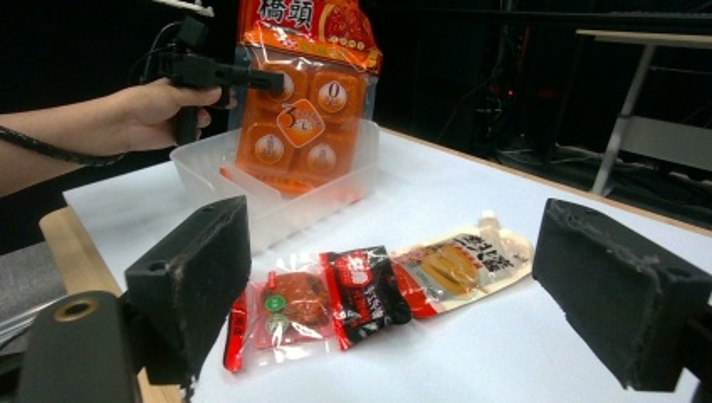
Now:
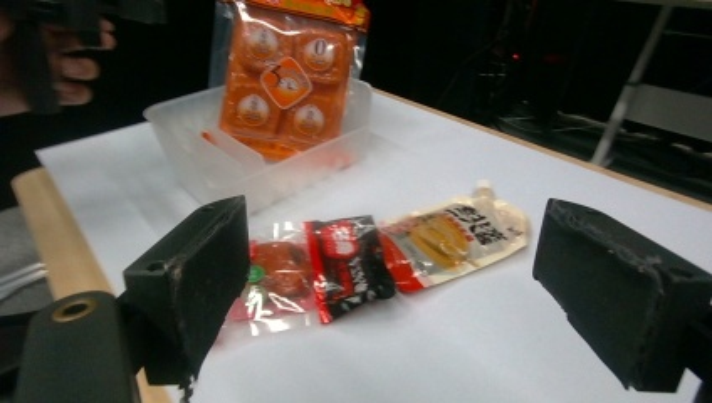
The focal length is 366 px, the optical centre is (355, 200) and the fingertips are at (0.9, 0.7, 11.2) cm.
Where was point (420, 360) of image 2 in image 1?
[437, 383]
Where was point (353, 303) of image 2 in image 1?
[370, 329]
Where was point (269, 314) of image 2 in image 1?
[290, 342]
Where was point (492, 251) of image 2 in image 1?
[500, 277]
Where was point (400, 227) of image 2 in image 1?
[411, 256]
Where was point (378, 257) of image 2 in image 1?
[392, 285]
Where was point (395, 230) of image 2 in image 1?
[407, 260]
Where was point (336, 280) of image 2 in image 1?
[353, 308]
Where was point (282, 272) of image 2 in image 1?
[302, 301]
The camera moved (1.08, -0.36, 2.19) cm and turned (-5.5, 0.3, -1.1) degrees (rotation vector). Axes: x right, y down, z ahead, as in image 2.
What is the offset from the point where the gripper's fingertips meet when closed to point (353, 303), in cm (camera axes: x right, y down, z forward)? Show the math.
In image 1: (370, 329)
Lens distortion: small
With the camera's turn undone = (370, 329) rotated by (5.5, -0.3, 1.1) degrees = (366, 291)
Disparity in x = 366 − 353 = 13 px
Pixels from centre = 366 − 355 = 11 px
Depth = (focal length × move right − pixels from centre × move ahead) / disparity = (366 × 1.08 − 11 × 2.19) / 13 = (395.28 − 24.09) / 13 = 371.19 / 13 = 28.6 cm
Right of the camera = (x − centre x) × depth / focal length = (353 − 355) × 28.6 / 366 = -0.2 cm
Down from the camera = (y − centre y) × depth / focal length = (303 − 200) × 28.6 / 366 = 8.0 cm
From the fingertips = (right, down, depth) − fingertips = (-0.2, 8.0, 28.6) − (0.9, 0.7, 11.2) = (-1.1, 7.3, 17.4) cm
Between the fingers? no
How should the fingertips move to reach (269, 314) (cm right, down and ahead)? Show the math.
In image 1: (290, 342)
Lens distortion: small
With the camera's turn undone = (290, 342) rotated by (5.5, -0.3, 1.1) degrees = (288, 302)
Disparity in x = 288 − 269 = 19 px
Pixels from centre = 288 − 355 = -67 px
Depth = (focal length × move right − pixels from centre × move ahead) / disparity = (366 × 1.08 − (-67) × 2.19) / 19 = (395.28 − (-146.73)) / 19 = 542.01 / 19 = 28.5 cm
Right of the camera = (x − centre x) × depth / focal length = (269 − 355) × 28.5 / 366 = -6.7 cm
Down from the camera = (y − centre y) × depth / focal length = (314 − 200) × 28.5 / 366 = 8.9 cm
From the fingertips = (right, down, depth) − fingertips = (-6.7, 8.9, 28.5) − (0.9, 0.7, 11.2) = (-7.6, 8.2, 17.3) cm
Between the fingers? no
